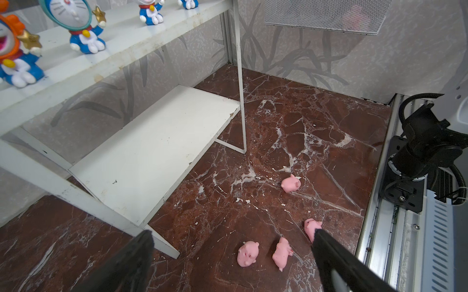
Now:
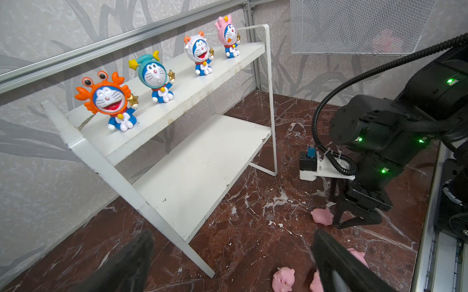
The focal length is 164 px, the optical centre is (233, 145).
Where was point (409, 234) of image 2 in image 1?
[359, 203]
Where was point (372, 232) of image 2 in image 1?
[329, 203]
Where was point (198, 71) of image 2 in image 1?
[144, 18]
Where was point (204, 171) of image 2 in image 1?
[164, 148]
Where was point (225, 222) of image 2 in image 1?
[191, 201]
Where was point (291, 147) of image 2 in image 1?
[261, 125]
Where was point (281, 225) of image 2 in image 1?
[248, 201]
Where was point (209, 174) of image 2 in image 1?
[169, 151]
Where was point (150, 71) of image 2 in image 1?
[59, 0]
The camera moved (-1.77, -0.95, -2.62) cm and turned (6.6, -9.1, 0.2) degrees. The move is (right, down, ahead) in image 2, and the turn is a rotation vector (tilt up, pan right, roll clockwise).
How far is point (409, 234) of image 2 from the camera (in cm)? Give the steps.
Same point in image 1: (359, 203)
Lens distortion: small, but non-square pixels can throw off triangulation
Estimated depth ~ 32.5 cm
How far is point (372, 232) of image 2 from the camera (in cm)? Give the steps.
Same point in image 1: (329, 203)
Lens distortion: small
Without the rotation = (329, 203) rotated by (-6.6, 9.1, -0.2) degrees = (375, 234)
Parallax in x = 375 - 372 = 3 px, too small to triangulate
Estimated depth ~ 34.1 cm
